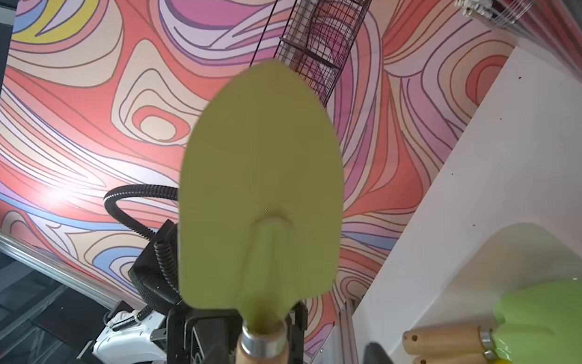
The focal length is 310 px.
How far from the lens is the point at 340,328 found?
0.724 metres

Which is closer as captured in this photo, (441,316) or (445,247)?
(441,316)

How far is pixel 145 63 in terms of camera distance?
0.672 meters

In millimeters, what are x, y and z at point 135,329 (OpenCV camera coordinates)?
(-197, 174, 400)

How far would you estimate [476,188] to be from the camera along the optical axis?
0.476m

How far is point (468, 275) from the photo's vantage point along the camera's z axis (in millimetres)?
315

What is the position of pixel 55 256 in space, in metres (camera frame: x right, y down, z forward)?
(-0.595, 0.175, 0.800)

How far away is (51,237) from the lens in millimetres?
789

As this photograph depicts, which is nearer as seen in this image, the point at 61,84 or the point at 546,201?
the point at 546,201

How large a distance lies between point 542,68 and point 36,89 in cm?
96.5

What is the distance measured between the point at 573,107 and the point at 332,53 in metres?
0.394

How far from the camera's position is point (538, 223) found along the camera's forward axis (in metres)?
0.253

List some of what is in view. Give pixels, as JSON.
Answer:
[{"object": "shovel", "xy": [262, 192]}]

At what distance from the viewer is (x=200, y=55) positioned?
25.88 inches

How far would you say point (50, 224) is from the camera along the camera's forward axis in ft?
2.563

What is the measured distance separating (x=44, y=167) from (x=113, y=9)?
382mm

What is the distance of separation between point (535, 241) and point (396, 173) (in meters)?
0.417

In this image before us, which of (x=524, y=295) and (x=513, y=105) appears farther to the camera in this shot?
(x=513, y=105)
